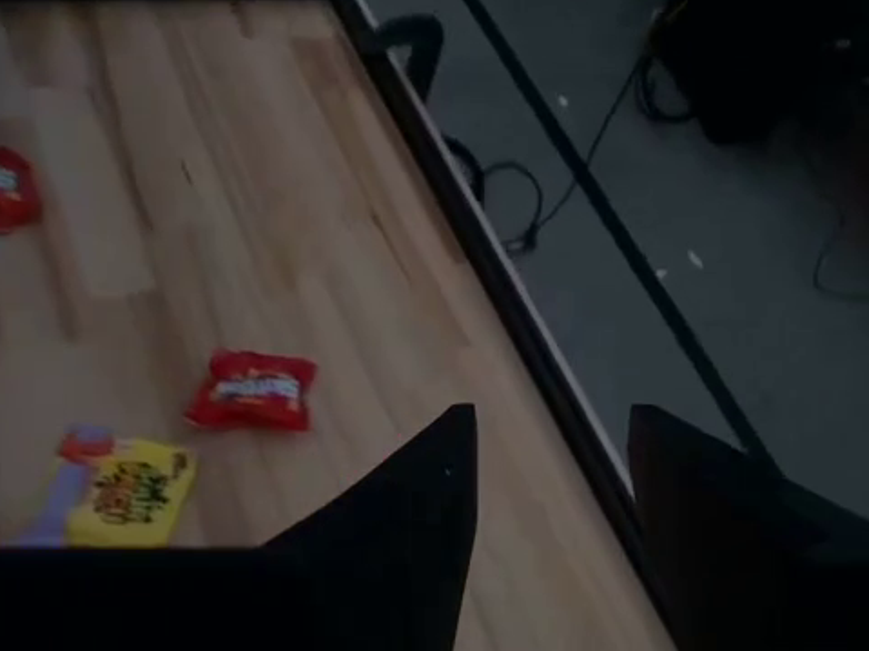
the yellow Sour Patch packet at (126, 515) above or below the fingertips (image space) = below
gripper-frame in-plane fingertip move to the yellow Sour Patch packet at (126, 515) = left 0.244 m, down 0.180 m
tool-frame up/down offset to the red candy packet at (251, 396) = down 0.134 m
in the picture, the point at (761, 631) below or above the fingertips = below
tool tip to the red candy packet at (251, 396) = 0.358 m
